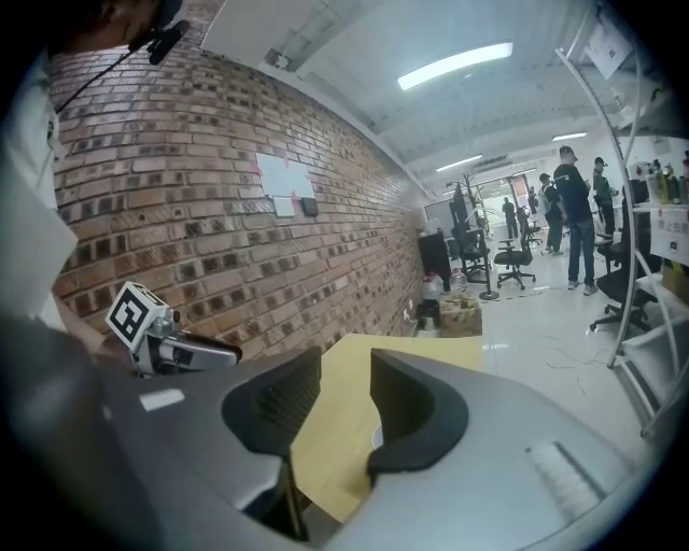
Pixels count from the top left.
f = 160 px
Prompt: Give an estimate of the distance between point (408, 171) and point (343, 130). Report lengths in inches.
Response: roughly 103.6 inches

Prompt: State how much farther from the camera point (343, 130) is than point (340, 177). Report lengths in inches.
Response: The gap is 7.3 inches.

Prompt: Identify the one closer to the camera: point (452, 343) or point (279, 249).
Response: Should be point (452, 343).

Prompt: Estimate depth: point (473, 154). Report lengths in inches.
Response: It's roughly 114.7 inches from the lens.

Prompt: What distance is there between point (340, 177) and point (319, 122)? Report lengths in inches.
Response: I get 19.2 inches.

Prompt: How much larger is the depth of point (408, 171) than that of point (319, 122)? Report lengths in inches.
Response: Estimated 89.4 inches.

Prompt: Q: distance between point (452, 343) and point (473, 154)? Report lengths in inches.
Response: Looks like 189.7 inches.

